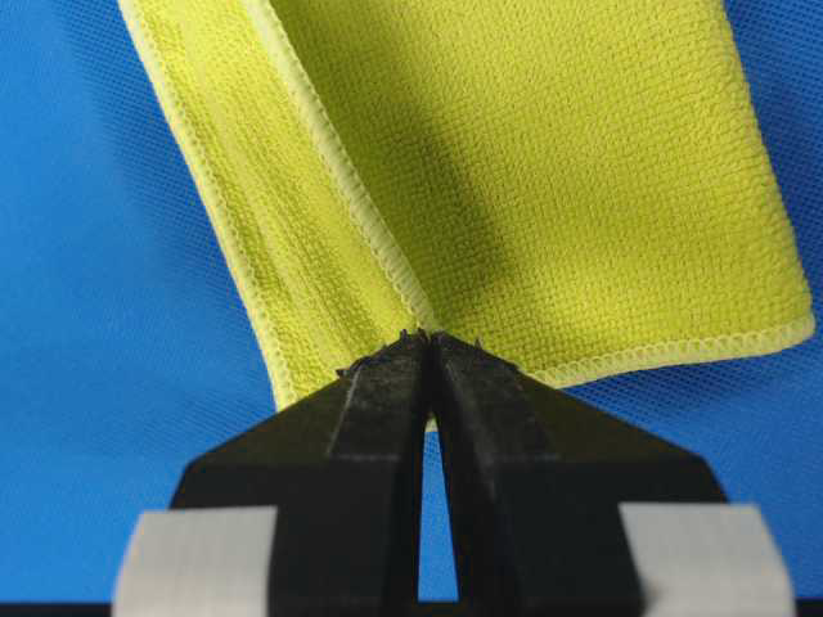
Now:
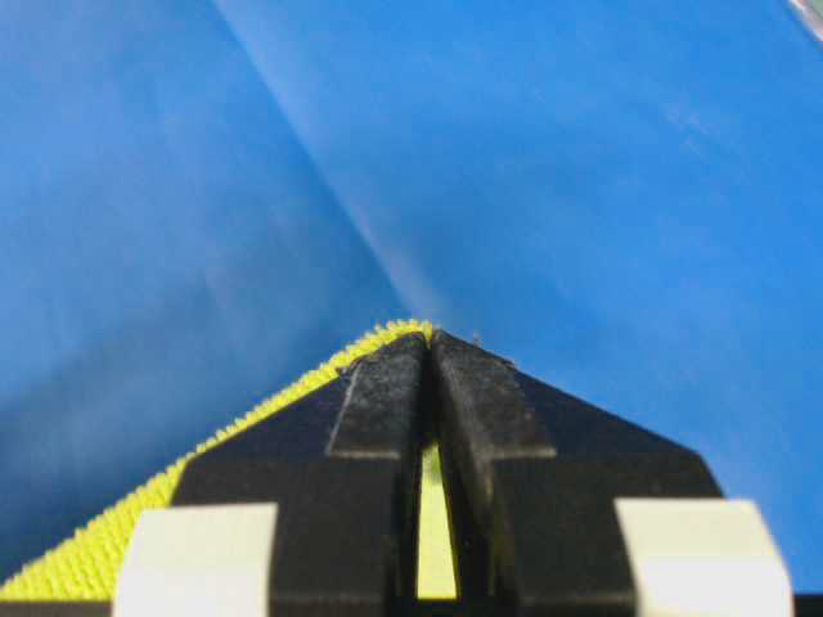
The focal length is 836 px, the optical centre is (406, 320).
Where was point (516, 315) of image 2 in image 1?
out of view
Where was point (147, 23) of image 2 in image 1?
out of view
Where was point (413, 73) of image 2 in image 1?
out of view
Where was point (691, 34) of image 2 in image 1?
out of view
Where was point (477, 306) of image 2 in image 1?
out of view
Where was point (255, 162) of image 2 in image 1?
out of view
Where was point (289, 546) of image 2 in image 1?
on the gripper
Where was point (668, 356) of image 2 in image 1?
out of view
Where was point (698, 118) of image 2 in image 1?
out of view
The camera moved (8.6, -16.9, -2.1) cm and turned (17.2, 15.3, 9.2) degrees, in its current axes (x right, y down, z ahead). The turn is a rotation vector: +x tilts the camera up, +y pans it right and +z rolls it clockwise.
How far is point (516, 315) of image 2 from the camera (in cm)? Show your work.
In image 1: out of view, so can't triangulate
Estimated depth ≈ 26.1 cm
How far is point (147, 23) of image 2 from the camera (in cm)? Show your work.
In image 1: out of view, so can't triangulate
Estimated depth ≈ 27.9 cm
